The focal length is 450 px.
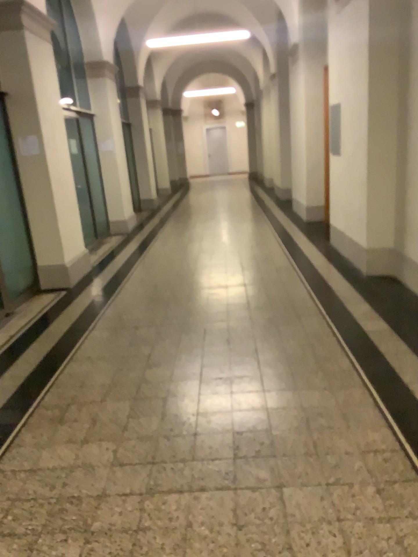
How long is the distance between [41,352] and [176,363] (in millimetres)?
1159

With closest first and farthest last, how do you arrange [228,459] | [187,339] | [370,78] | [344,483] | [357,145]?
[344,483], [228,459], [187,339], [370,78], [357,145]

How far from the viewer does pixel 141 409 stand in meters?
2.70

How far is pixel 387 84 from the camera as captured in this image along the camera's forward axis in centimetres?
434

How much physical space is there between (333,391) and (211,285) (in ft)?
7.78

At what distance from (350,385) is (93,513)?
1607 mm

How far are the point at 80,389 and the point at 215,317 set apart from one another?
1.41 m

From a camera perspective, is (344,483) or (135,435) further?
(135,435)

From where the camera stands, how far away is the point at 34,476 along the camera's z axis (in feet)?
7.18

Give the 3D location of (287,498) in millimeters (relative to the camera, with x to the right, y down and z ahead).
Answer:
(336, 957, 1927)

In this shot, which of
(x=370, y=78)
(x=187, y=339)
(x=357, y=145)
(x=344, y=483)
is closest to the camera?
(x=344, y=483)

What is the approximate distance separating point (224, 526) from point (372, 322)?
225 centimetres

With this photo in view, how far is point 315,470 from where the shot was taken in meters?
2.07

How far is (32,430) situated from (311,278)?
3.18 meters

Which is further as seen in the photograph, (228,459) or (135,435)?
(135,435)

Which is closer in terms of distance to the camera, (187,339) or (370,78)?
(187,339)

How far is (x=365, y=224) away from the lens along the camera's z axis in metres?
4.75

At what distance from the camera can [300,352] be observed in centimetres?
323

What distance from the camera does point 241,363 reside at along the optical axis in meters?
3.15

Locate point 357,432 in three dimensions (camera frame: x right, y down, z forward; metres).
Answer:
(0.75, 0.81, 2.30)

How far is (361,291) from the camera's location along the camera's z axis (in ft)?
14.2

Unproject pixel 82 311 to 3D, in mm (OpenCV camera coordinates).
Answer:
(-1229, 380, 4461)

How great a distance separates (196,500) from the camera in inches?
77.3
